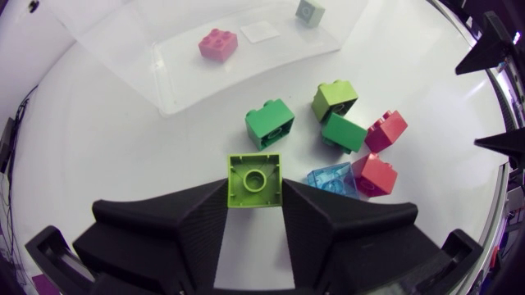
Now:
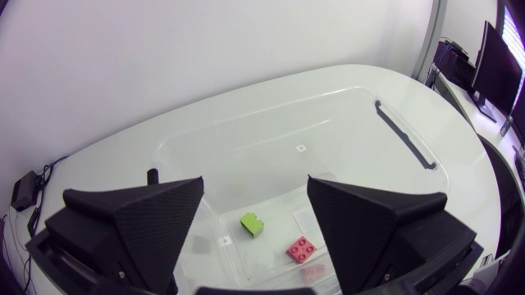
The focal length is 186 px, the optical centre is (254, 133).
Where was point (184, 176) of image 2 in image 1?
out of view
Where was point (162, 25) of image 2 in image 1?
out of view
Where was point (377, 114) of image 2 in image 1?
out of view
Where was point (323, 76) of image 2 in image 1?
out of view
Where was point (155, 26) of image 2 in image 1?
out of view
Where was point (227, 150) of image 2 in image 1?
out of view
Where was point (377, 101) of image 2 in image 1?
out of view
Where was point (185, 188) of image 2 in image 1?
on the gripper
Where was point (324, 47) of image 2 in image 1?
out of view
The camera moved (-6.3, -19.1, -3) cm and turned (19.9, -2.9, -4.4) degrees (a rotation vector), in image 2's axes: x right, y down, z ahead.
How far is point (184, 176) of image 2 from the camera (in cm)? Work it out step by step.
Match in image 1: out of view, so can't triangulate
Estimated depth ≈ 19.7 cm
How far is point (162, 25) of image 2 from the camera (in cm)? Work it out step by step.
Match in image 1: out of view, so can't triangulate
Estimated depth ≈ 33.3 cm
